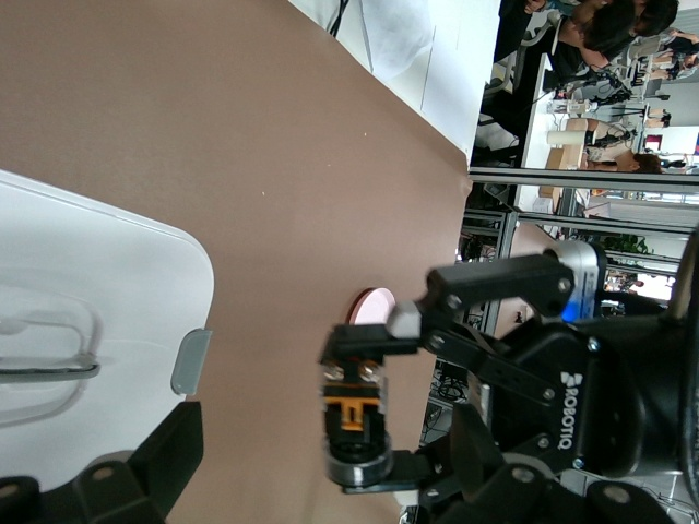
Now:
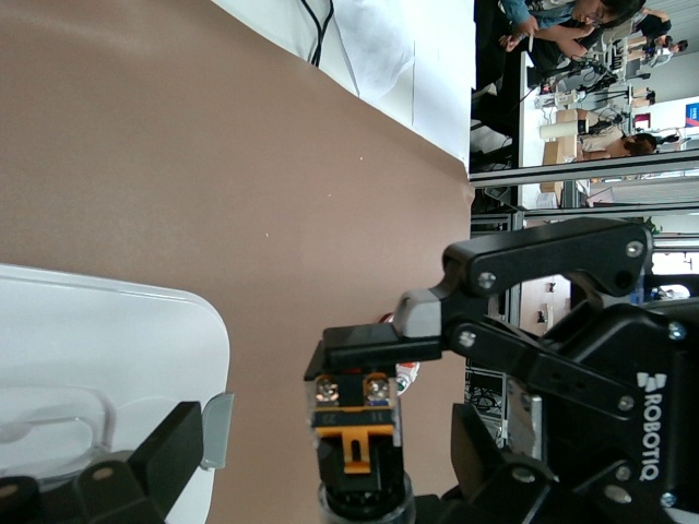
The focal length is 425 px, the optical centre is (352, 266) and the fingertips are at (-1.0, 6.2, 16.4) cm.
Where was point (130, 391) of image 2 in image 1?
[118, 309]
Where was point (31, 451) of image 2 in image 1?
[24, 346]
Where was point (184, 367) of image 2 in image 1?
[169, 298]
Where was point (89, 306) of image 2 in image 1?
[90, 226]
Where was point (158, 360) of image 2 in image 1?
[147, 287]
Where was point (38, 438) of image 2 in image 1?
[32, 336]
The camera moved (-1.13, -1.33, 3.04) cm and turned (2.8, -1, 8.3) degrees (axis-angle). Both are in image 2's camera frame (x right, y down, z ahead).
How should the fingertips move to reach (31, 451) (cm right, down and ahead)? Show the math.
In image 1: (24, 346)
Lens distortion: small
Without the rotation = (24, 346) rotated by (-2.8, 1, -8.3) degrees = (48, 413)
Disparity in y = 413 − 451 = -38 px
Pixels from centre = 413 − 266 = 147 px
Depth = (focal length × move down − pixels from centre × move ahead) / disparity = (425 × (-1.33) − 147 × 3.04) / (-38) = (-565.25 − 446.88) / (-38) = -1012.13 / (-38) = 26.6 cm
Right of the camera ≈ -20.4 cm
Down from the camera ≈ 11.7 cm
From the fingertips = (right, down, depth) − fingertips = (-20.4, 11.7, 26.6) − (-1.0, 6.2, 16.4) = (-19.4, 5.5, 10.2) cm
If I closed now, would that point be between the fingertips? no
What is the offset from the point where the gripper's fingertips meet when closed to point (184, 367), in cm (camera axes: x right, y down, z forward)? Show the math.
In image 1: (169, 298)
Lens distortion: small
Without the rotation = (169, 298) rotated by (-2.8, 1, -8.3) degrees = (185, 344)
Disparity in y = 344 − 367 = -23 px
Pixels from centre = 344 − 266 = 78 px
Depth = (focal length × move down − pixels from centre × move ahead) / disparity = (425 × (-1.33) − 78 × 3.04) / (-23) = (-565.25 − 237.12) / (-23) = -802.37 / (-23) = 34.9 cm
Right of the camera ≈ -14.0 cm
Down from the camera ≈ 8.3 cm
From the fingertips = (right, down, depth) − fingertips = (-14.0, 8.3, 34.9) − (-1.0, 6.2, 16.4) = (-13.0, 2.1, 18.5) cm
If I closed now, would that point be between the fingertips? no
